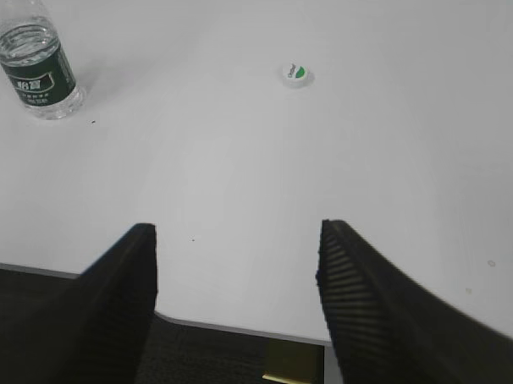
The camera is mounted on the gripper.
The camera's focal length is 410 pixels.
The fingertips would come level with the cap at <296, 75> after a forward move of 15.4 inches.
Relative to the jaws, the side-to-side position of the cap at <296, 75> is 2.9 inches right.
